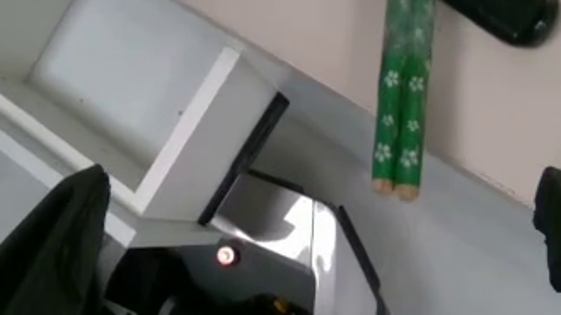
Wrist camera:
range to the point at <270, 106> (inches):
24
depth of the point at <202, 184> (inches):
23
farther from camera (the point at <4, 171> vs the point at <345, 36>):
point at <4, 171>
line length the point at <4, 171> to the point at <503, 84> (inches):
44
